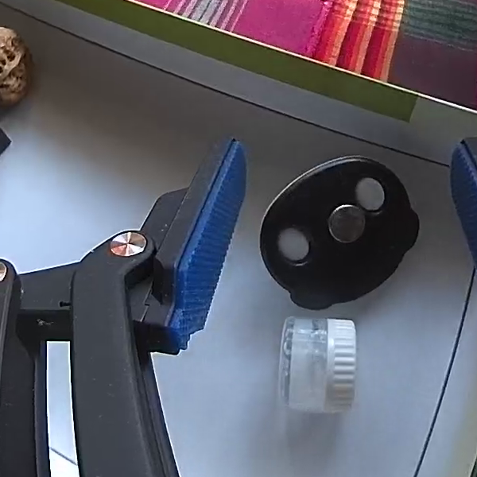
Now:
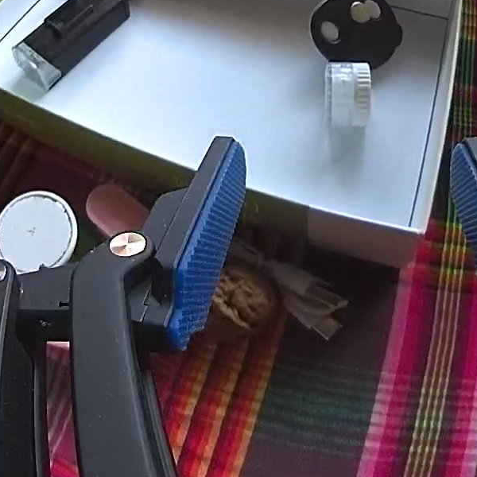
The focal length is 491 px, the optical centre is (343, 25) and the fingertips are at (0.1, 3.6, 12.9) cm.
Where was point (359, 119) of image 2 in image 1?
[333, 408]
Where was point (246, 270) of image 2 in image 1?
out of view
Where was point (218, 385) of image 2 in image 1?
out of view
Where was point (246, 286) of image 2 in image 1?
out of view
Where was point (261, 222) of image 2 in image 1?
out of view
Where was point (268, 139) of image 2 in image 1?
[193, 404]
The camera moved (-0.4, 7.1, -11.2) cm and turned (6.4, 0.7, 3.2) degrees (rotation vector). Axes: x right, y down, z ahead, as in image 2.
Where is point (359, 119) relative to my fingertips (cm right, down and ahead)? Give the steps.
Match in image 1: (333, 408)
Lens distortion: too large to triangulate
Depth by eye ≈ 19.7 cm
Right of the camera = (x - centre x) · depth / focal length = (359 - 343) · 19.7 / 491 = 0.6 cm
Down from the camera = (y - centre y) · depth / focal length = (119 - 25) · 19.7 / 491 = 3.8 cm
Offset = (right, down, depth) - fingertips = (0.6, 3.8, 19.7) - (0.1, 3.6, 12.9) = (0.5, 0.2, 6.8) cm
If I closed now, would that point be between the fingertips? no
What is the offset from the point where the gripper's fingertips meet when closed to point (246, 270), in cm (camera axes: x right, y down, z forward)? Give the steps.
Match in image 1: out of view, so can't triangulate
Depth by eye ≈ 14.3 cm
Right of the camera ≈ -3.2 cm
Down from the camera ≈ 8.0 cm
Offset = (right, down, depth) - fingertips = (-3.2, 8.0, 14.3) - (0.1, 3.6, 12.9) = (-3.3, 4.4, 1.4) cm
If I closed now, would that point be between the fingertips? no
